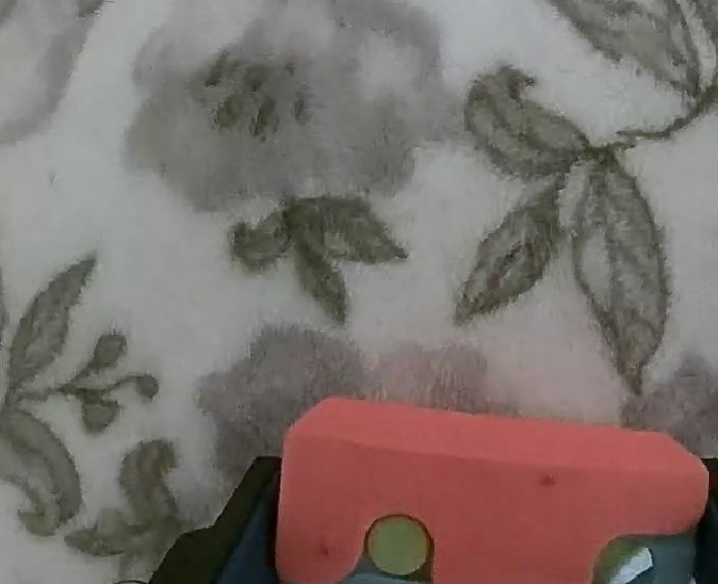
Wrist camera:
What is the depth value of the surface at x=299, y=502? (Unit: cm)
10.1

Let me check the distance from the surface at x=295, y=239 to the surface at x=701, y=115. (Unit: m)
0.087

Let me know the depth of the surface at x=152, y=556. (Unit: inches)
4.9

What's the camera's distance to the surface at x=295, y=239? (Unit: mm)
129

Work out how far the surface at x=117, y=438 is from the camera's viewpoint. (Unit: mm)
131

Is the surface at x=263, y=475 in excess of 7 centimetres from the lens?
Yes.

